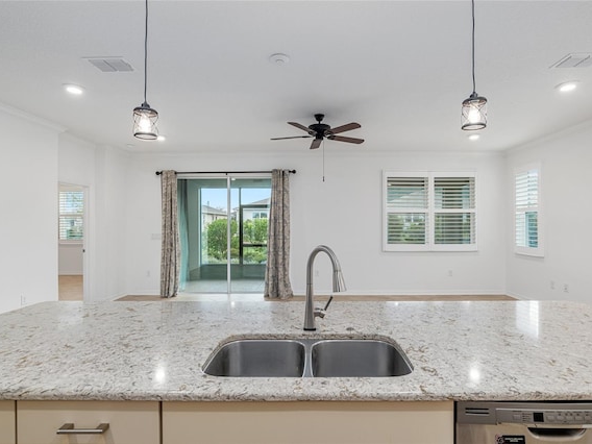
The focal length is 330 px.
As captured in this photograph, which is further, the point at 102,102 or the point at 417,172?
the point at 417,172

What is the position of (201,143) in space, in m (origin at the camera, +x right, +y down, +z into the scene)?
(-1.55, -1.30, 5.48)

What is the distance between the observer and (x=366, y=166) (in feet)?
20.0

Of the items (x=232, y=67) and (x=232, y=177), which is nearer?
(x=232, y=67)

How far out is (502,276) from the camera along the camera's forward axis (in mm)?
6017

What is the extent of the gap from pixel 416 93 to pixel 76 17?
9.43ft

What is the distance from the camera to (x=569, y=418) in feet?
2.82

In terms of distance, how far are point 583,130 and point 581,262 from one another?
5.86 ft

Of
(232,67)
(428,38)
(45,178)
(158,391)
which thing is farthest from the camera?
(45,178)

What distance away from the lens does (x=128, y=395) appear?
92 cm

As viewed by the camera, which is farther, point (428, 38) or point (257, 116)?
point (257, 116)

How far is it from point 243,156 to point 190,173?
1.05 m

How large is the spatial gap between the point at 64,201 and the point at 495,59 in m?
9.75

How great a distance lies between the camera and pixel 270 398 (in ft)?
2.97

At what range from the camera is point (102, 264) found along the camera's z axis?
5.69 metres

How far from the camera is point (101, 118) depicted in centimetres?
422

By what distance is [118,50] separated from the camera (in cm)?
254

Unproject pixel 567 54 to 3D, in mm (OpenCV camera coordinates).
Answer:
(2124, -1308, 2459)

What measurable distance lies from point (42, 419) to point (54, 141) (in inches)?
187

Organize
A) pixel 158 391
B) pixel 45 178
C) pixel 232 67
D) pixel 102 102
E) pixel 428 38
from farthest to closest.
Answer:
pixel 45 178
pixel 102 102
pixel 232 67
pixel 428 38
pixel 158 391

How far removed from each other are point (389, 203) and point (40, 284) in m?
5.47

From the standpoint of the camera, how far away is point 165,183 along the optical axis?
614 cm

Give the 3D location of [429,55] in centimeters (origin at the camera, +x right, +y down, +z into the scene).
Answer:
(106, -132, 254)
